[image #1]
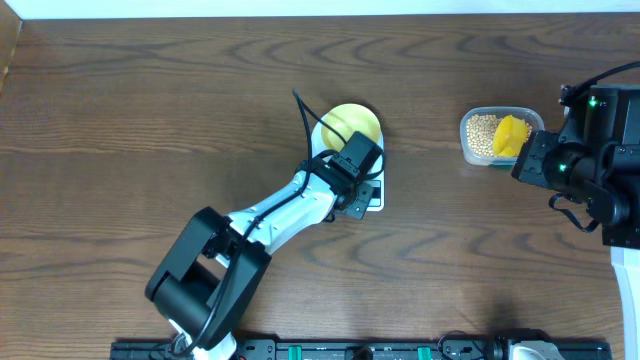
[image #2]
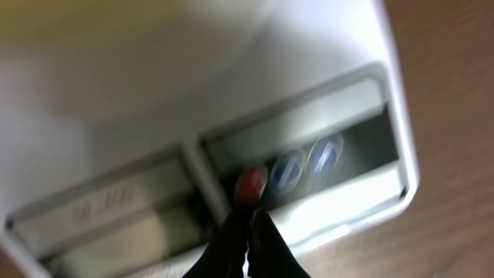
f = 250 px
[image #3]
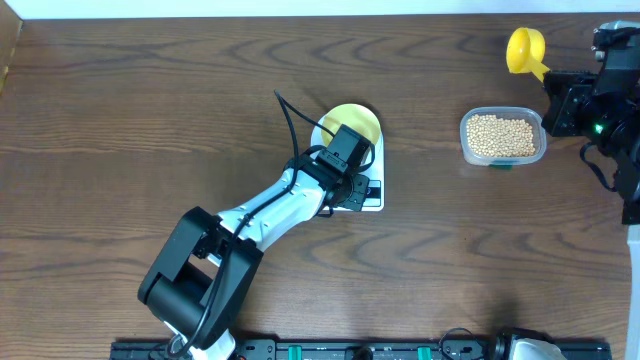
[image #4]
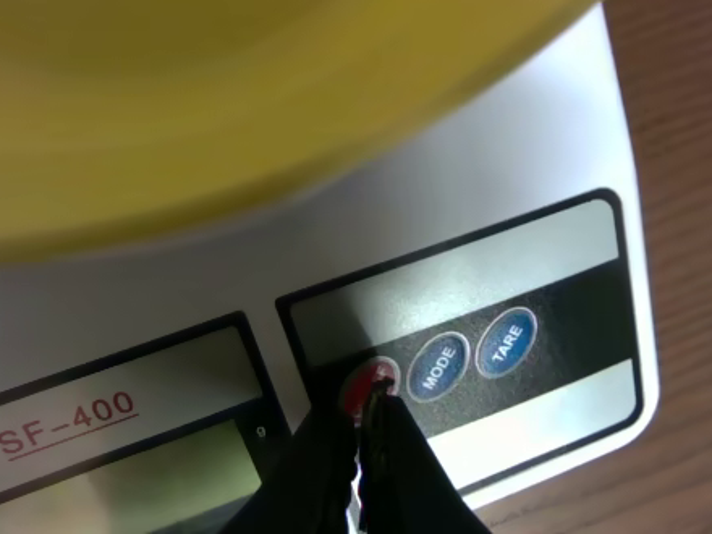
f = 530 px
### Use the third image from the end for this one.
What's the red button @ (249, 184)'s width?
Something like 0.010 meters.

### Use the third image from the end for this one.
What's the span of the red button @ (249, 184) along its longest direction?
I make the red button @ (249, 184) about 0.017 meters.

